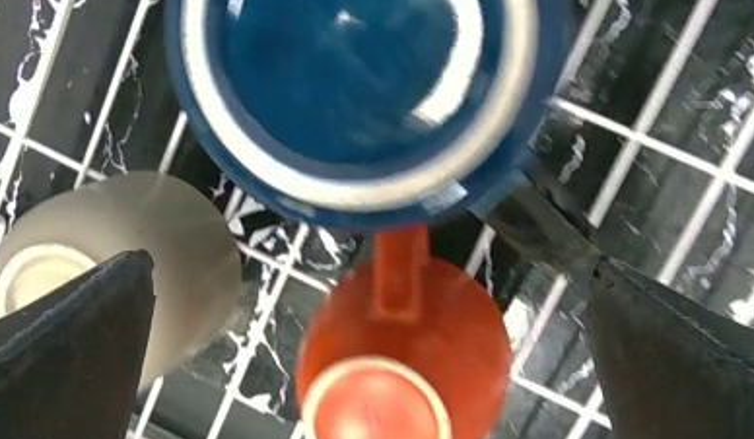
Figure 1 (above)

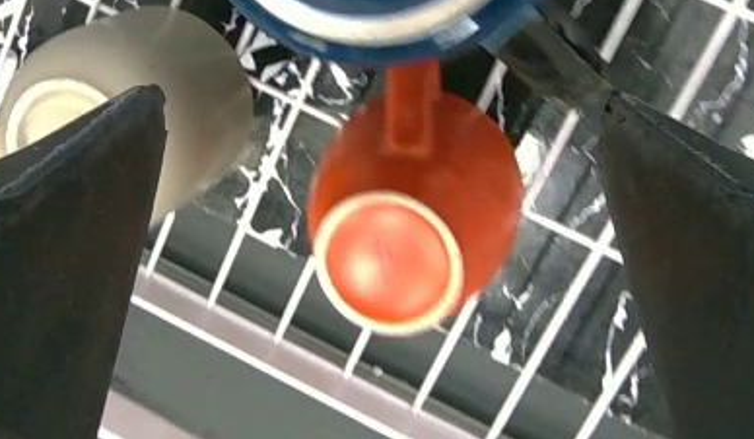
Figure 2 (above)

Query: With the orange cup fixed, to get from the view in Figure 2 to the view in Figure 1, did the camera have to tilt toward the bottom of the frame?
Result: no
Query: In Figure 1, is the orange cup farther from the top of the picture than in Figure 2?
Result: yes
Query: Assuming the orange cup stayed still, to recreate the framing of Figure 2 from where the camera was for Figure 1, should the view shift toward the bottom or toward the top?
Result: toward the bottom
